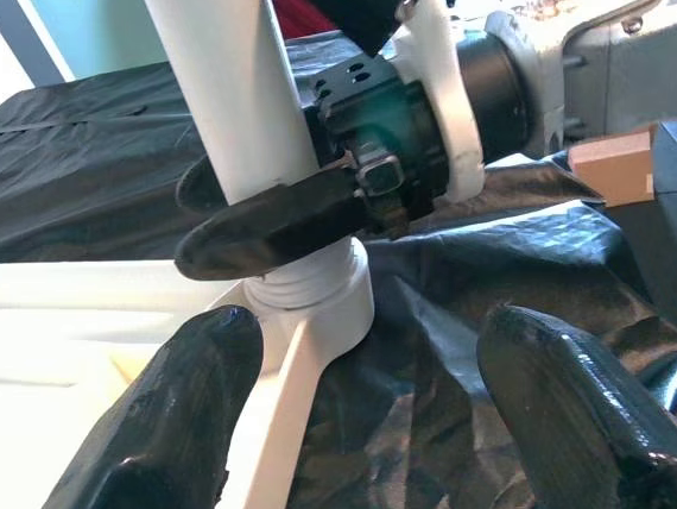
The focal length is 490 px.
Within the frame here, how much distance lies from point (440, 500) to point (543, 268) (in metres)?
0.104

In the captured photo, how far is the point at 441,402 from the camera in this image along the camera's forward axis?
0.167 meters

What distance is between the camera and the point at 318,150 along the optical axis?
0.176 meters

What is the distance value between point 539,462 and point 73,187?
1.173 ft

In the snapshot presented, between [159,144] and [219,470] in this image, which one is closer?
[219,470]

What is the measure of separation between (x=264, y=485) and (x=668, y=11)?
18.2 cm

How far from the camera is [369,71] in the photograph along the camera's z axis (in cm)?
15.7

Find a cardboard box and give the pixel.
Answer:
[611, 168]

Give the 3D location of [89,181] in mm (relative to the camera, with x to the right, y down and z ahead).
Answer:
(-179, -52, 348)

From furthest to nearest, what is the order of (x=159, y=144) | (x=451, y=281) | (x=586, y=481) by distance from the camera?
1. (x=159, y=144)
2. (x=451, y=281)
3. (x=586, y=481)

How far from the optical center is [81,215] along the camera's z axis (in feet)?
1.020

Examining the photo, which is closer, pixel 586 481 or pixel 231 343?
pixel 586 481

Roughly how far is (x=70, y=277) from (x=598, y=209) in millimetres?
244

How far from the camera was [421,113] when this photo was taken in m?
0.150

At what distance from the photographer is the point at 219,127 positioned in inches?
6.32

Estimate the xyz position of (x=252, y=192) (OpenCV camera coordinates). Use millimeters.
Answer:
(-30, -21, 170)

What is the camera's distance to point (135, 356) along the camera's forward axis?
0.195m

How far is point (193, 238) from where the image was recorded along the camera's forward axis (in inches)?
6.36
